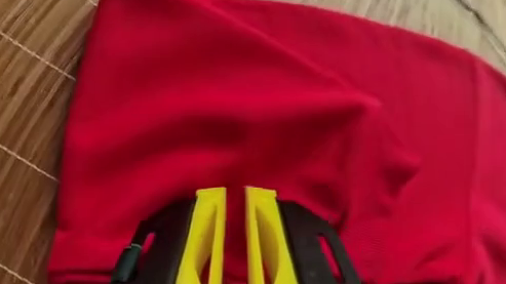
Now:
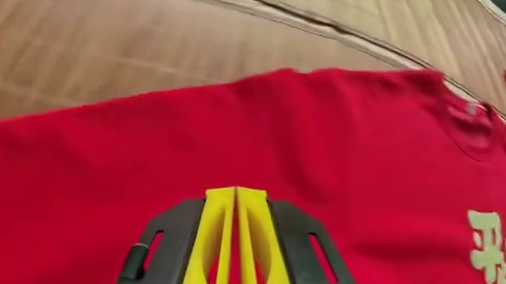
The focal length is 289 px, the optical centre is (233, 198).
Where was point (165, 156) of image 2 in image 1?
[334, 51]
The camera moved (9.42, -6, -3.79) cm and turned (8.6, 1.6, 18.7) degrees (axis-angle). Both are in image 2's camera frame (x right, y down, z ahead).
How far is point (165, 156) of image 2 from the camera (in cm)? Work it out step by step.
Match in image 1: (334, 51)
Lens distortion: too large to triangulate
Estimated depth ~ 24.7 cm
